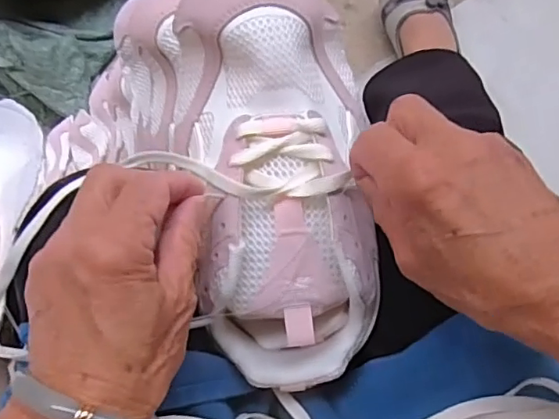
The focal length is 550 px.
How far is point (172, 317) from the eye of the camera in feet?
0.77

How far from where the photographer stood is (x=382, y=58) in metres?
0.78

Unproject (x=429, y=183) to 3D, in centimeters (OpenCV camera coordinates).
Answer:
(6.0, -1.0, 22.0)

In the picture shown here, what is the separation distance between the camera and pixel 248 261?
0.30 metres

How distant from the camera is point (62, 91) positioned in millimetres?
671

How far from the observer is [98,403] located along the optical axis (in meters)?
0.22

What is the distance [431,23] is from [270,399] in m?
0.52

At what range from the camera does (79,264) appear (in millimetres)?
217

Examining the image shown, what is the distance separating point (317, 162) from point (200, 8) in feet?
0.34

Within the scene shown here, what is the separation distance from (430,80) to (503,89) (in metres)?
0.20

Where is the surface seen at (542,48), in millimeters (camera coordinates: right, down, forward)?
(370, -227, 775)

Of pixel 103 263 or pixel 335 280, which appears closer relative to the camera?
pixel 103 263

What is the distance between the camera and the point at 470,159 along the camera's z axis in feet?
0.73

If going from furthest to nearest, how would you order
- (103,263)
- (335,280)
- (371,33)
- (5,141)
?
(371,33) > (5,141) > (335,280) > (103,263)

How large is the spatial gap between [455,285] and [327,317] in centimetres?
12.7

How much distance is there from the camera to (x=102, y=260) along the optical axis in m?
0.21

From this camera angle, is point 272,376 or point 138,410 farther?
point 272,376

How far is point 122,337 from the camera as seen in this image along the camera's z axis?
0.22 meters

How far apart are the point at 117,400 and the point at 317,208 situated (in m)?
0.14

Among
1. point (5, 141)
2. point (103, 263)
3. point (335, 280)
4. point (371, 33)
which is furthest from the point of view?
point (371, 33)

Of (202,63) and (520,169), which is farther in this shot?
(202,63)

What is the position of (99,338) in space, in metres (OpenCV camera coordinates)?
(-0.070, 0.050, 0.217)

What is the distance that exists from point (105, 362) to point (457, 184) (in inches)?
6.11
